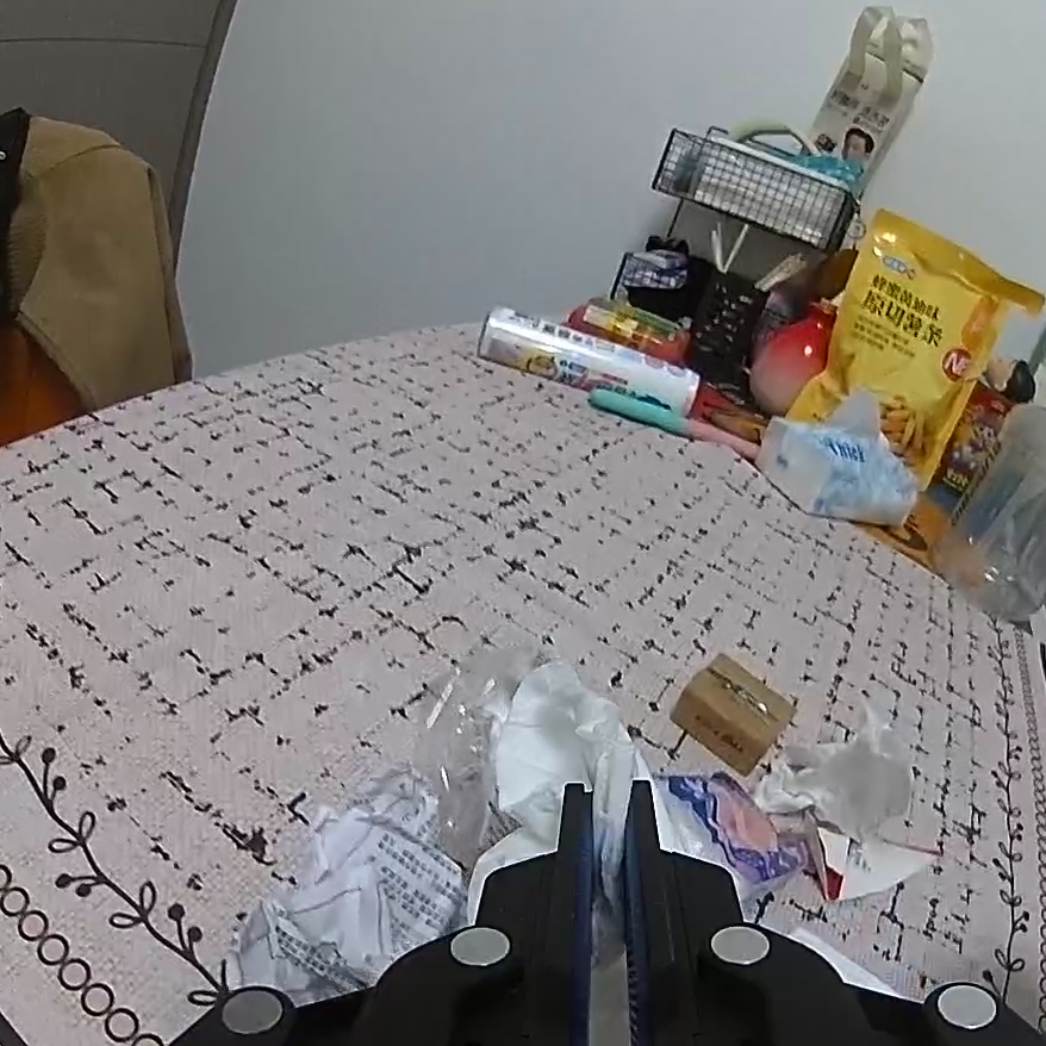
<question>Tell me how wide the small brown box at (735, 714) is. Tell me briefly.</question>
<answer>It measures about 4.6 cm.</answer>
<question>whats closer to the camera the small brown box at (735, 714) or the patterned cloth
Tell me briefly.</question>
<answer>The patterned cloth is nearer.</answer>
